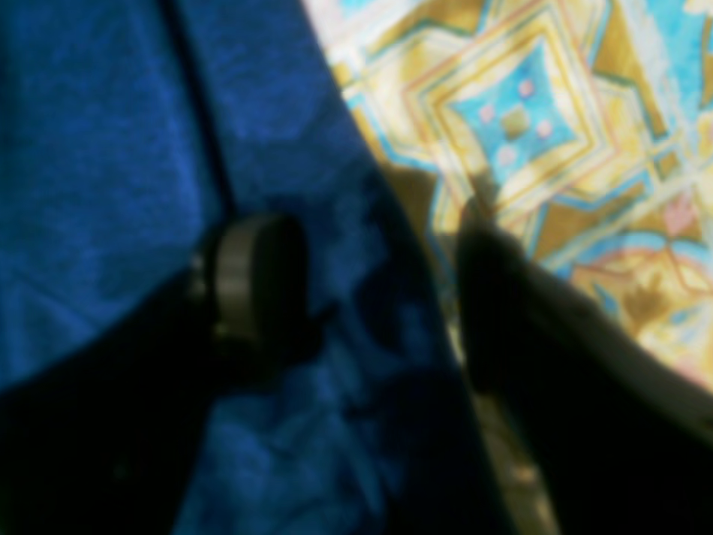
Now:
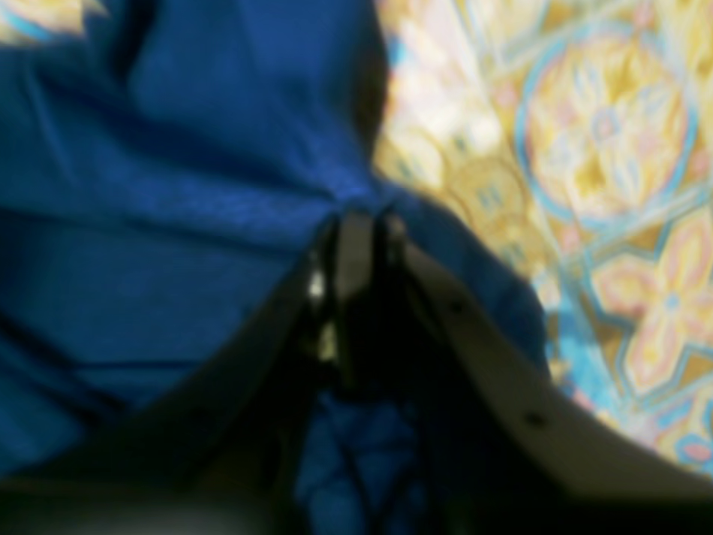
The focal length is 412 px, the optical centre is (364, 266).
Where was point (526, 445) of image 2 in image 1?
on the gripper
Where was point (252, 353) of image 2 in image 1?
on the gripper
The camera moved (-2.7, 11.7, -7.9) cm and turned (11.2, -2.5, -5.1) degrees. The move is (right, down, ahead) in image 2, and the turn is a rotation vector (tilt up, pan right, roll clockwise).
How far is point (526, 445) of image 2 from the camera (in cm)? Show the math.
Match in image 1: it moves with the camera, so can't triangulate
Estimated depth ~ 5.1 cm
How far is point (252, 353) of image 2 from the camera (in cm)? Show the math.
Match in image 1: it moves with the camera, so can't triangulate
Estimated depth ~ 7.1 cm
